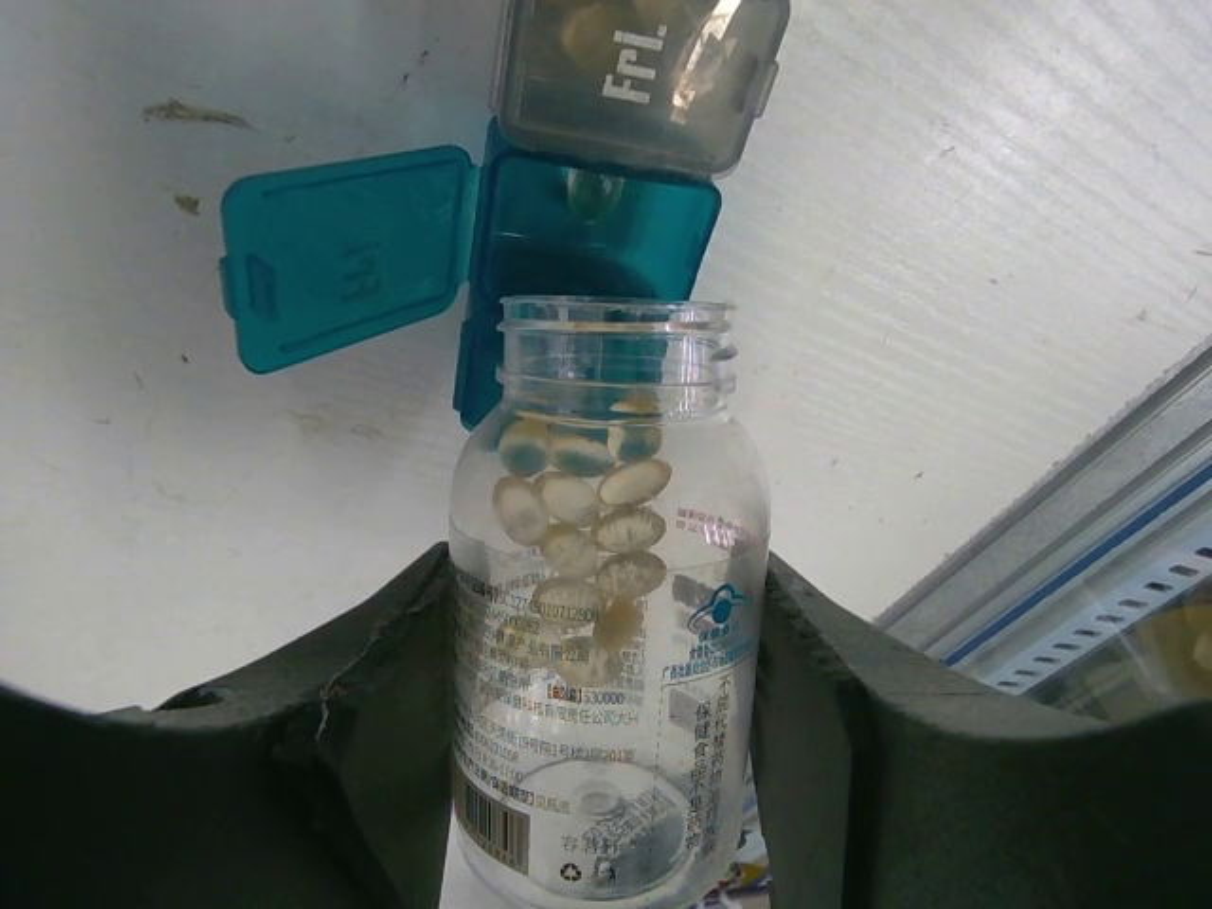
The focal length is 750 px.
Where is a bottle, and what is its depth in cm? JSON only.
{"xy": [612, 497], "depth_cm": 9.7}
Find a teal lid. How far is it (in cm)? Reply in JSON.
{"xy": [351, 250], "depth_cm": 10.2}
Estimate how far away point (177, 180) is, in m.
0.128
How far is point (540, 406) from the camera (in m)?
0.101
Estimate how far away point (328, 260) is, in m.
0.100
